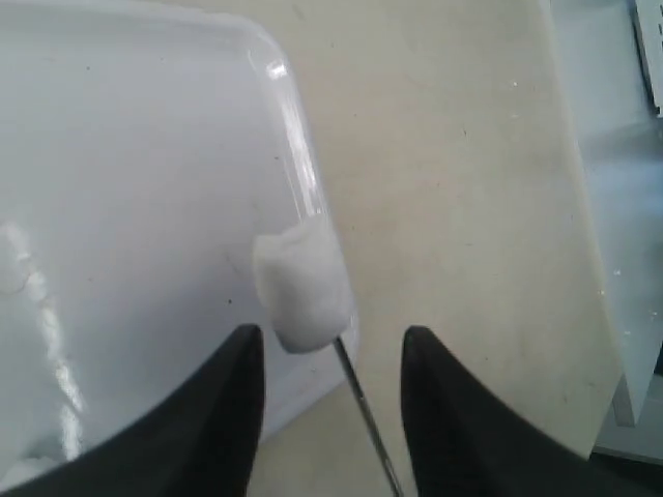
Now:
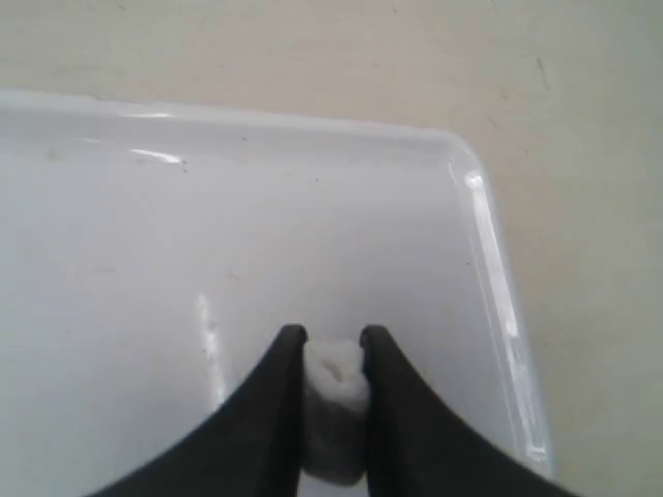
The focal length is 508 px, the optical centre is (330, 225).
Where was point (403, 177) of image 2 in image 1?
[197, 66]
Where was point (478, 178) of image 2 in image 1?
[280, 70]
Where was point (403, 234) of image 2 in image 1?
[201, 127]
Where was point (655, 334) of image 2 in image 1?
[449, 213]
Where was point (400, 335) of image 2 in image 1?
[205, 230]
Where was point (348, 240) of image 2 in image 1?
[135, 134]
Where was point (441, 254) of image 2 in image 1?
[245, 147]
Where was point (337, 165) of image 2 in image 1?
[112, 49]
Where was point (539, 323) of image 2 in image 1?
[346, 209]
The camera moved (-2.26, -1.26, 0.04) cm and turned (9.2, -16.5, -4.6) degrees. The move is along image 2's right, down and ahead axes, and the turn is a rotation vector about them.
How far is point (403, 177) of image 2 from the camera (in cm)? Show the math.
In image 1: (197, 66)
Lens distortion: small
Without the rotation = (197, 66) rotated by (-9.2, 16.5, 4.6) degrees = (357, 152)
Parallax in x = 357 − 403 = -46 px
Pixels from centre = 357 − 330 = 27 px
Depth = (focal length × move right − pixels from centre × move ahead) / parallax = (508 × (-2.26) − 27 × 0.04) / (-46) = (-1148.08 − 1.08) / (-46) = -1149.16 / (-46) = 25.0 cm
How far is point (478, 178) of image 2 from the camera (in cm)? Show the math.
In image 1: (280, 70)
Lens distortion: small
Without the rotation = (280, 70) rotated by (-9.2, 16.5, 4.6) degrees = (436, 157)
Parallax in x = 436 − 478 = -42 px
Pixels from centre = 436 − 330 = 106 px
Depth = (focal length × move right − pixels from centre × move ahead) / parallax = (508 × (-2.26) − 106 × 0.04) / (-42) = (-1148.08 − 4.24) / (-42) = -1152.32 / (-42) = 27.4 cm
